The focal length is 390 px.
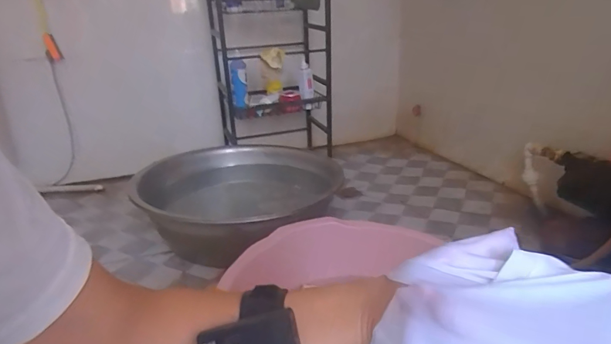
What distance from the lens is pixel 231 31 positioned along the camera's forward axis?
67.89 inches

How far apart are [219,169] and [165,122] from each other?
0.433 m

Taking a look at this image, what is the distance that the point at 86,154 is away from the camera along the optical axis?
1932 millimetres

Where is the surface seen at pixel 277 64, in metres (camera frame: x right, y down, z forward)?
(-0.117, -0.451, 1.659)

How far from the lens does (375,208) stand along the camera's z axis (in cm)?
166.1

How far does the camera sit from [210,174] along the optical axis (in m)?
1.677

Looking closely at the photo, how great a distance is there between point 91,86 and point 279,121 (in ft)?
2.969

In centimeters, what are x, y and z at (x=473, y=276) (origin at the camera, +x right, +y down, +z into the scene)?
(12.0, 7.4, 28.0)

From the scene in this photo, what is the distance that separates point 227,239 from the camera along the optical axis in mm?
1153

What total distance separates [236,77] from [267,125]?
402 millimetres

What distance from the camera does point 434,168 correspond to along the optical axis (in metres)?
1.945

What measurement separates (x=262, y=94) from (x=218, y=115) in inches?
9.46

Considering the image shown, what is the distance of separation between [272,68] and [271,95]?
202 millimetres

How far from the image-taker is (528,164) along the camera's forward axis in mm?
1426

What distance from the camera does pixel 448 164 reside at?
76.77 inches

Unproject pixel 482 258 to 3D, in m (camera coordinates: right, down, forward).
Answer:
(0.131, 0.063, 0.290)

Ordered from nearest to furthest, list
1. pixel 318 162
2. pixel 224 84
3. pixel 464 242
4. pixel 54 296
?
pixel 54 296
pixel 464 242
pixel 318 162
pixel 224 84

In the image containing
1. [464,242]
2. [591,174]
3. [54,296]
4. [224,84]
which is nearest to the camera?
[54,296]

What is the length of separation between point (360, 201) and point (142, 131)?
43.34 inches

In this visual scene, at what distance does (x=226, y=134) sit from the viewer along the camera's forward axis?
6.326ft

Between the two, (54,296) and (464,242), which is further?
(464,242)

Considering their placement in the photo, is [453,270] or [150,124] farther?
[150,124]
